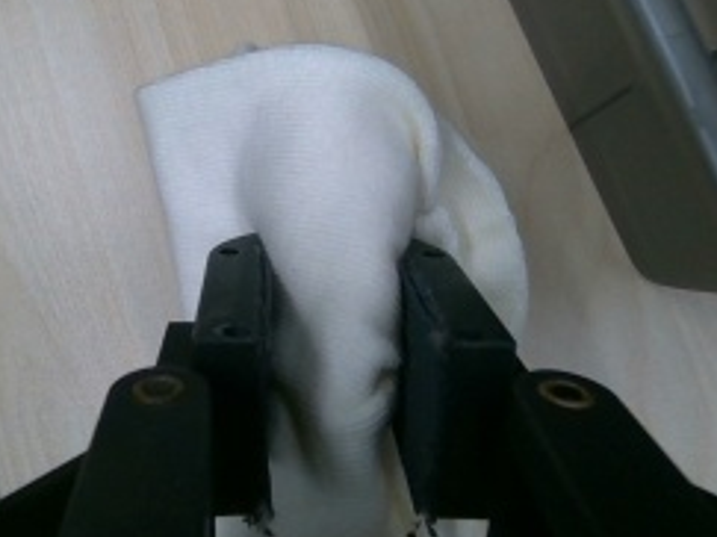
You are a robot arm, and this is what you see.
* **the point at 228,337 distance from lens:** 7.2 cm
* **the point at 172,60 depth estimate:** 20.2 cm
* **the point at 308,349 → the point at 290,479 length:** 1.9 cm
